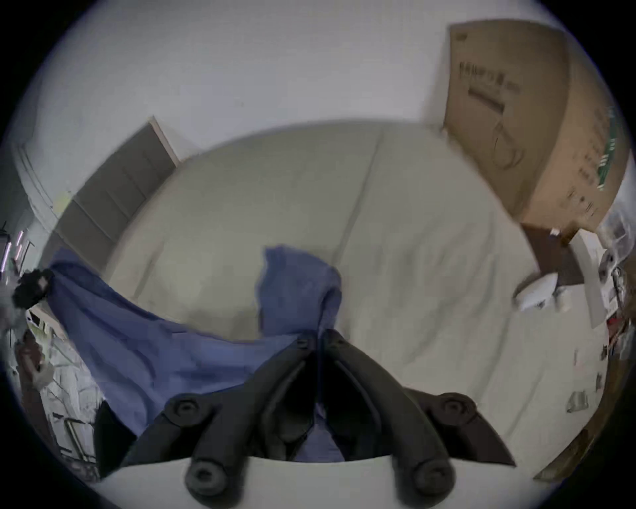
In this image, which is closer: the point at (196, 174) or the point at (466, 328)?
=> point at (466, 328)
In this image, which is closer: the point at (386, 353) or the point at (238, 205)?
=> point at (386, 353)
In this image, which is closer: the point at (361, 126) or the point at (477, 294)?
=> point at (477, 294)
How far is it from the point at (477, 294) over to the point at (207, 227) in centimetres? Digits only.
=> 57.4
